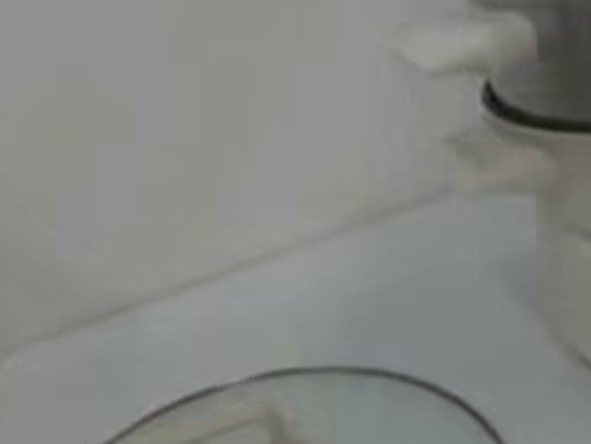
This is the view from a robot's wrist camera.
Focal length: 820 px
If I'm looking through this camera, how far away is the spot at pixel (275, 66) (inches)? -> Approximately 27.1 inches.
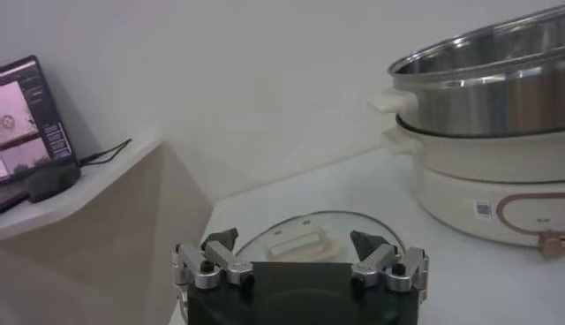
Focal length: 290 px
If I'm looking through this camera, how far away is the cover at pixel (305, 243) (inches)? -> Approximately 15.4 inches.
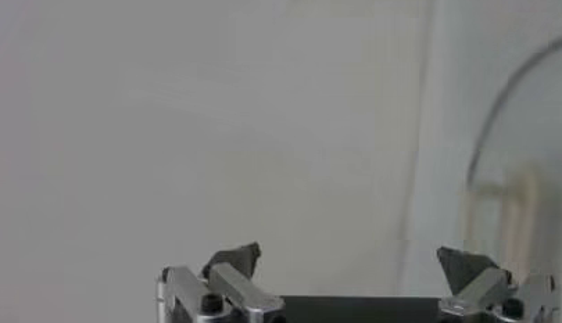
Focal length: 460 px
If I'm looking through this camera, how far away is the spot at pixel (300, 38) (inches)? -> Approximately 23.3 inches.
